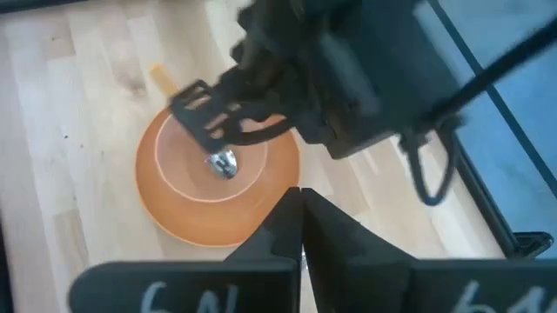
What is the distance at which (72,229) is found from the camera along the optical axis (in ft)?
1.304

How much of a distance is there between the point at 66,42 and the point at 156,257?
394 millimetres

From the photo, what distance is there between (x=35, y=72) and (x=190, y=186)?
0.318 m

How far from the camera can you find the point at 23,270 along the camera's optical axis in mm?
376

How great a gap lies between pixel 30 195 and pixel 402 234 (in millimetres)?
572

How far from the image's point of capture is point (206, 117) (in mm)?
200

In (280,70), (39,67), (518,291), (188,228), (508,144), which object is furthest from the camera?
(508,144)

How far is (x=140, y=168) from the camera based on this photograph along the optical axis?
0.423 meters

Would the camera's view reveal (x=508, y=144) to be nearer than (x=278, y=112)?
No

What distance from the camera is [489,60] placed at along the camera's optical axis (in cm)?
174.8

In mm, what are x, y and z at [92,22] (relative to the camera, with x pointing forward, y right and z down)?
(492, -327, -237)

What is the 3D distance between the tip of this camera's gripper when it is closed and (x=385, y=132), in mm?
54

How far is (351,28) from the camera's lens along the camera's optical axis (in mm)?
126

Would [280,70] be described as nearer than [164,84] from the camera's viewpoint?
Yes

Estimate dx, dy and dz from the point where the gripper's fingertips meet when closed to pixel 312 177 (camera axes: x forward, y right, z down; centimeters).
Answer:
(36.1, 4.8, 1.7)

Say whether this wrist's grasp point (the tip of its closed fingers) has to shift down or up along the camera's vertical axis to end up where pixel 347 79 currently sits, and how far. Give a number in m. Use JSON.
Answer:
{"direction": "up", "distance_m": 0.055}

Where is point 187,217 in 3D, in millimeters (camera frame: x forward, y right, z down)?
(414, -133, 91)

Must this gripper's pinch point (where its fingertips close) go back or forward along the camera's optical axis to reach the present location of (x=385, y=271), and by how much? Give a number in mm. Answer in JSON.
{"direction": "back", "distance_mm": 64}

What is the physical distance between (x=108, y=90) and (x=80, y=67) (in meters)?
0.064

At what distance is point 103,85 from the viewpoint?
463 mm

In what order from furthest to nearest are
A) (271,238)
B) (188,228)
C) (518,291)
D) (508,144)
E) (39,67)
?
(508,144)
(39,67)
(188,228)
(271,238)
(518,291)

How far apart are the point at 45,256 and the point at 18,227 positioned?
58 mm

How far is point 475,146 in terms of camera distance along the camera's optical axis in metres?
1.566

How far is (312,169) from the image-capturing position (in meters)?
0.475

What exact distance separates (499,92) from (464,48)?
34.3cm

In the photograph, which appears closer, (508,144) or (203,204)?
(203,204)

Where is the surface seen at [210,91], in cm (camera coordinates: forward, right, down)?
(20.1, -4.8, -4.6)
